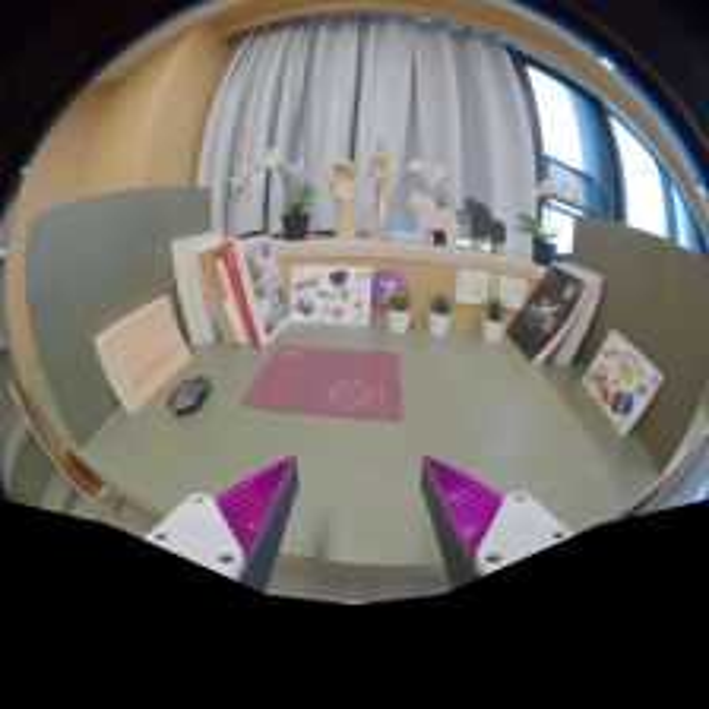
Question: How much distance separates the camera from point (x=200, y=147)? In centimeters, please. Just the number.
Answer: 78.1

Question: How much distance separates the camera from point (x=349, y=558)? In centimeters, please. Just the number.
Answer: 22.0

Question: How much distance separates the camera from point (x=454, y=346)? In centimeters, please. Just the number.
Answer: 63.2

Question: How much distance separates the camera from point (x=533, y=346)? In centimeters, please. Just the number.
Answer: 57.6

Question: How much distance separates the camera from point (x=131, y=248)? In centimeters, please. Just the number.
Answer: 37.3

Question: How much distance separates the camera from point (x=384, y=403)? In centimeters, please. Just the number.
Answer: 44.4

